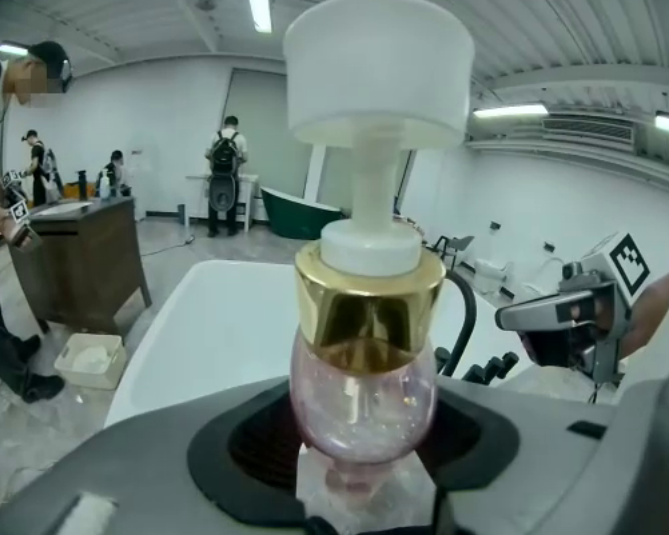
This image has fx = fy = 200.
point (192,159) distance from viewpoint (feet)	9.1
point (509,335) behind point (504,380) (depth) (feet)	0.9
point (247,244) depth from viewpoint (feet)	8.4
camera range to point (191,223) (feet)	9.4
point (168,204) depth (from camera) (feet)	9.5
